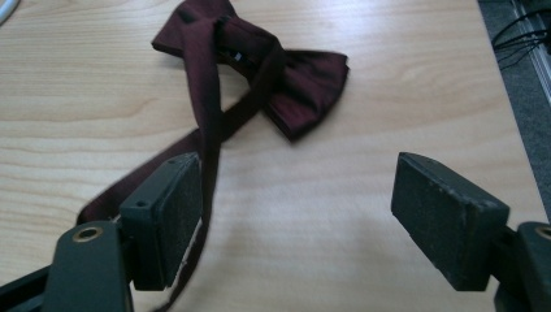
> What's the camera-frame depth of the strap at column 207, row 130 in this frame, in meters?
approximately 0.129 m
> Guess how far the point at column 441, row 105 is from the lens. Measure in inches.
approximately 5.8 in
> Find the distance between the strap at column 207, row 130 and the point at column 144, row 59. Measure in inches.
approximately 3.9 in
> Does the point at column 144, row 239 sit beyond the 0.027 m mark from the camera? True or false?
true
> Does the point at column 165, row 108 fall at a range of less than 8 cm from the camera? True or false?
false
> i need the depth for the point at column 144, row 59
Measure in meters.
approximately 0.188 m
